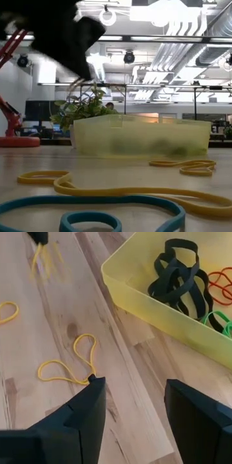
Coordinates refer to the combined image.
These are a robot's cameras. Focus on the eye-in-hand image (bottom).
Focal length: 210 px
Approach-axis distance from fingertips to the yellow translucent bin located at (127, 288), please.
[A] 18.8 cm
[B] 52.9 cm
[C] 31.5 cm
[A]

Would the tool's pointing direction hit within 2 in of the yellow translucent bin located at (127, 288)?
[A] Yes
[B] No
[A]

